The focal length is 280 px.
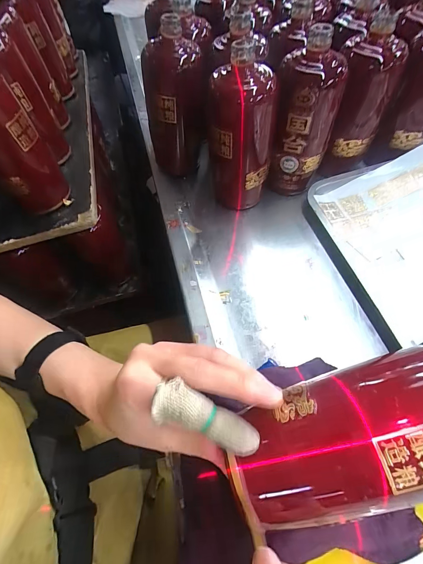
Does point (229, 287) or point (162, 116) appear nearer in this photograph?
point (229, 287)

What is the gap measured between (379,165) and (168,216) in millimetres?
325

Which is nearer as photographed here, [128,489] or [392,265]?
[128,489]

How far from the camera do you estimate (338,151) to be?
1.381ft

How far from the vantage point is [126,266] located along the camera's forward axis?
0.53 m

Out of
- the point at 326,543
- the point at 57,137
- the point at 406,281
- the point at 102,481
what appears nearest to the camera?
the point at 326,543

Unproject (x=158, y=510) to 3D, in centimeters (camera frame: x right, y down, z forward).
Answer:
(-6.2, 27.0, 33.6)

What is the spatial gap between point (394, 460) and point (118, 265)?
0.48 meters

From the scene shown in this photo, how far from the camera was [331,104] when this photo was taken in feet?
1.15

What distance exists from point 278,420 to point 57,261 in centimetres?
45.9

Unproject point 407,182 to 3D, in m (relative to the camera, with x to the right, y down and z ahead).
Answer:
(0.293, -0.149, 0.426)

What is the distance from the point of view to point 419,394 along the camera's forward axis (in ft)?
0.59

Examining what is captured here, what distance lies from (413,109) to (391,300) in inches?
10.96

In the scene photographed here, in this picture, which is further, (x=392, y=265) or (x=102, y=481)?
(x=392, y=265)

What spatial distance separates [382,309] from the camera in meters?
0.34

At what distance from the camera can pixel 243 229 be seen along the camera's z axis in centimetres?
41.5

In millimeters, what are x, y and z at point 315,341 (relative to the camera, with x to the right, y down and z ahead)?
(117, 67, 320)

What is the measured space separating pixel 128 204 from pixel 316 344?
55.5 centimetres

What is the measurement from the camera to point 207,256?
0.39 metres

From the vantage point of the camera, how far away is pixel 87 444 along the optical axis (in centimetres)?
31.1

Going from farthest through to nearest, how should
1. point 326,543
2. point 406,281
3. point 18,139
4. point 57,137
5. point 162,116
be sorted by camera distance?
1. point 57,137
2. point 162,116
3. point 406,281
4. point 18,139
5. point 326,543

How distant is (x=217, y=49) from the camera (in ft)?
1.27

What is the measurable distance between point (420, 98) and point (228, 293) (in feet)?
1.23
